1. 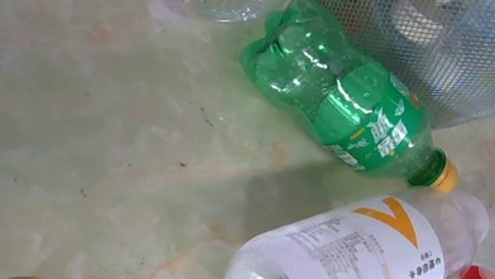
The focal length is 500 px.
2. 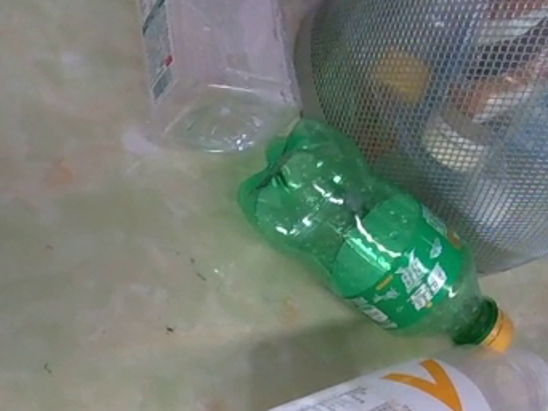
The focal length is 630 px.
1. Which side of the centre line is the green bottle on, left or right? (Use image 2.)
right
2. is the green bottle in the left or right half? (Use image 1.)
right
